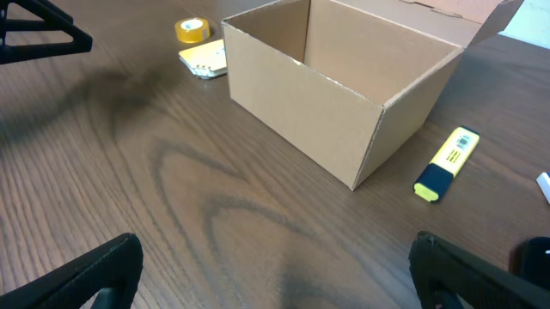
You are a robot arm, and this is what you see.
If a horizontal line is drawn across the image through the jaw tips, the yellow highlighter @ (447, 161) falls above it.
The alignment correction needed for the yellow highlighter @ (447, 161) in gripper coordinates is 0.17 meters to the right and 0.05 meters down.
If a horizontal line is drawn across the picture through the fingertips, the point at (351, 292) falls below it.
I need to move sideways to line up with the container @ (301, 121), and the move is 0.03 meters to the right.
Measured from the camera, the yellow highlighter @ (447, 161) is 0.27 meters away.
